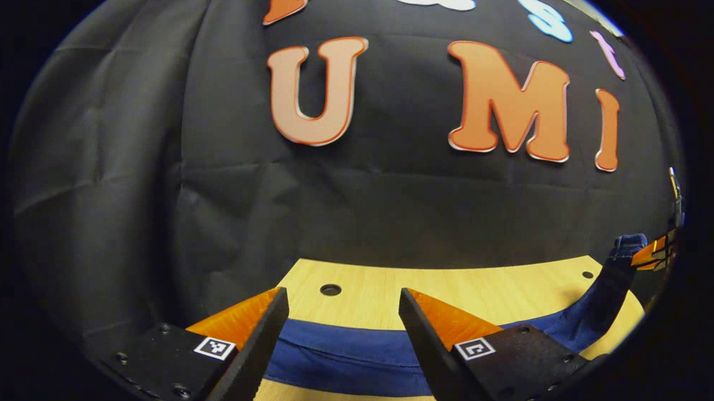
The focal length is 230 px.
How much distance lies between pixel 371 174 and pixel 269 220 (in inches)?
13.76

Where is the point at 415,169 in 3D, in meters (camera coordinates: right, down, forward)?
(0.139, -0.083, 0.525)

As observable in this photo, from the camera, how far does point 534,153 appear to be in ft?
1.427

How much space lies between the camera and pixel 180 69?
41.0cm

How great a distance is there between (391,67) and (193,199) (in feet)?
2.305

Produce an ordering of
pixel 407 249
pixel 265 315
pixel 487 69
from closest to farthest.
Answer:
1. pixel 265 315
2. pixel 487 69
3. pixel 407 249

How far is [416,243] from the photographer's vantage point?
62.2 centimetres

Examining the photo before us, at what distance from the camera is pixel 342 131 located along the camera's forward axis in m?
0.508

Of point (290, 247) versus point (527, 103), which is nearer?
point (527, 103)

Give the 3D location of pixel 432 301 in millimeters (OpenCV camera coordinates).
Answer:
(48, 71, 125)

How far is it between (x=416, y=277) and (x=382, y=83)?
1.956ft

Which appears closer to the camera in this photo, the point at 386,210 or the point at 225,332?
the point at 225,332

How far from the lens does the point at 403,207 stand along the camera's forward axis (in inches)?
22.73

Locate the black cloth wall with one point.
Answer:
(138,182)

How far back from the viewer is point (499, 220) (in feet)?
1.808

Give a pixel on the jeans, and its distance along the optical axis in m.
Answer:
(344,360), 0.322 m

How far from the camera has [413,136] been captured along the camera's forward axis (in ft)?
1.614

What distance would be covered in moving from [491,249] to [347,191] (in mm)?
482

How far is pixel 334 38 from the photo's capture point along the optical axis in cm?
41.4
